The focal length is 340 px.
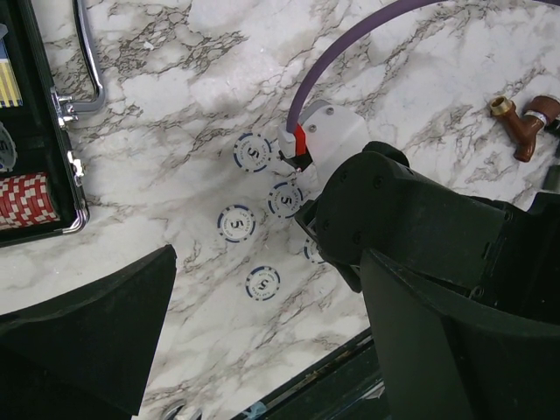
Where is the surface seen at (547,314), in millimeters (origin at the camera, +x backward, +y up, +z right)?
(-149, -44, 117)

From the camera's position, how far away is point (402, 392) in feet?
0.33

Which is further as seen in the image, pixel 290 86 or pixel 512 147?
pixel 512 147

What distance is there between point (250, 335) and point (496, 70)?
46.5 centimetres

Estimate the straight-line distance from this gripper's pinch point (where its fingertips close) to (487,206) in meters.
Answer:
0.10

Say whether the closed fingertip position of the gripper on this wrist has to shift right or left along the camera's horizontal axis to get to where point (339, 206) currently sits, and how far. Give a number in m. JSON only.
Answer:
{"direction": "right", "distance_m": 0.036}

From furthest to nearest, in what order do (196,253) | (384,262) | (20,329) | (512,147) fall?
(512,147) > (196,253) > (384,262) > (20,329)

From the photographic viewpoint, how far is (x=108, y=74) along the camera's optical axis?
29.5 centimetres

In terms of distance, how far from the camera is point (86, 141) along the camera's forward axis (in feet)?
0.98

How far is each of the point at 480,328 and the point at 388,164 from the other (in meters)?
0.10

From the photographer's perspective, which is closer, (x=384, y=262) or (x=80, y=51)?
(x=384, y=262)

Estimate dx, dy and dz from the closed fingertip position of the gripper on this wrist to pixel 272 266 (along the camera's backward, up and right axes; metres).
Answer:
(-0.239, -0.040, -0.005)

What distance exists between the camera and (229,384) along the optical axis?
39.7cm

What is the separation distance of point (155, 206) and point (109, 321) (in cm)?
25.1

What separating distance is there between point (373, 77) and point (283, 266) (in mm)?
238

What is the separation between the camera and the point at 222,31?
0.32 meters

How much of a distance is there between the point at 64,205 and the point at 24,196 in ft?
0.09

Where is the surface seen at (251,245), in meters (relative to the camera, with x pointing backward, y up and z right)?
(-0.374, -0.034, -0.034)

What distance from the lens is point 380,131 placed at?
40.4cm

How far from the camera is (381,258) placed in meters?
0.13

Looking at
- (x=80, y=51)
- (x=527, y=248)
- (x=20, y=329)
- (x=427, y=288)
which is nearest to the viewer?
(x=20, y=329)

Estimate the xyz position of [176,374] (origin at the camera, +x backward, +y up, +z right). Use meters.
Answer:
(-0.371, -0.175, -0.116)

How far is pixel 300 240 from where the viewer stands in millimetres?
394

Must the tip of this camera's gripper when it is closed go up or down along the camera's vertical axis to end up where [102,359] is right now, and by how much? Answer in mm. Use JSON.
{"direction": "down", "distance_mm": 20}

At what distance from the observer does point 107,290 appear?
9.6 cm

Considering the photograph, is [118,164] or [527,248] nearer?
[527,248]

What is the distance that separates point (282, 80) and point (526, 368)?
34.2cm
